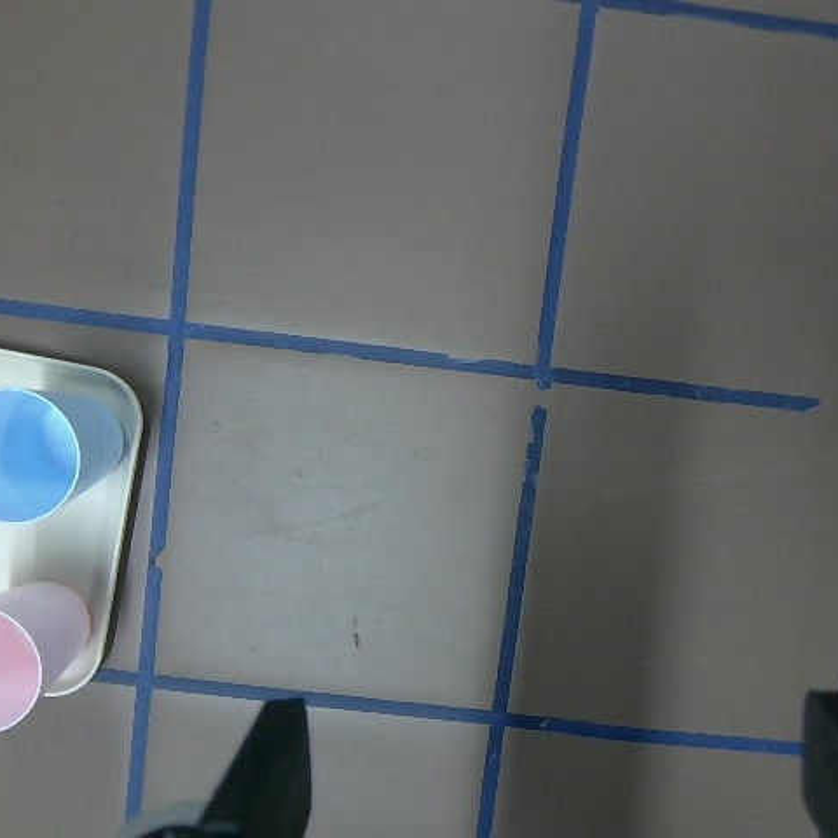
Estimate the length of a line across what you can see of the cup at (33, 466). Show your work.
Physical size ≈ 7.7 cm
Endpoints: (33, 391), (33, 521)
Size in the image = 521 − 391 = 130 px
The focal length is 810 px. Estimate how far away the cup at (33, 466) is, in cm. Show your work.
Depth = focal length × physical size ÷ size in the image = 810 × 7.7 ÷ 130 = 48.0 cm
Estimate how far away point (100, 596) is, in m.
0.536
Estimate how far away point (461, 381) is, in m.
0.530
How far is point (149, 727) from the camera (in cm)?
55.1
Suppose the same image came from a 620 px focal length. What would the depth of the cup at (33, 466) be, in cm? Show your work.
Depth = focal length × physical size ÷ size in the image = 620 × 7.7 ÷ 130 = 36.7 cm
